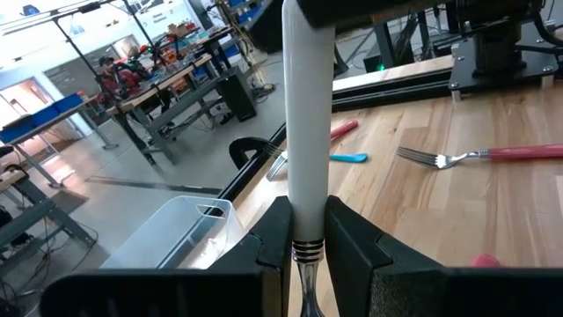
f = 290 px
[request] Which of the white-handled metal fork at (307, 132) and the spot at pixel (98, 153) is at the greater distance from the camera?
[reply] the spot at pixel (98, 153)
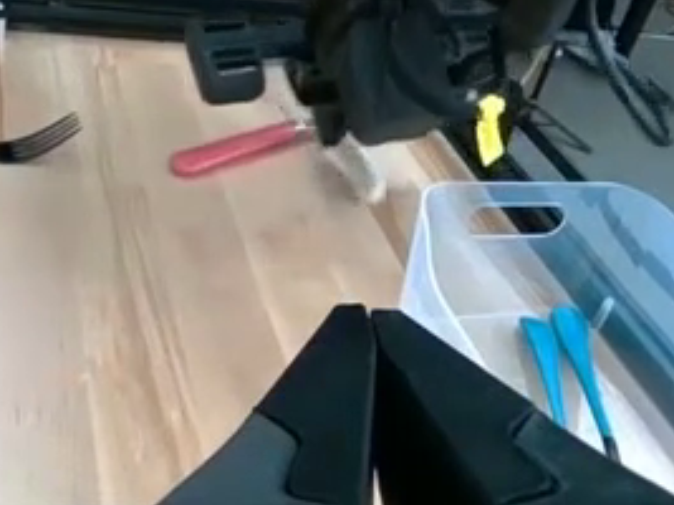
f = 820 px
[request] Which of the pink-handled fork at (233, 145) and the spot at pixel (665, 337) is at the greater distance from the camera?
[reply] the pink-handled fork at (233, 145)
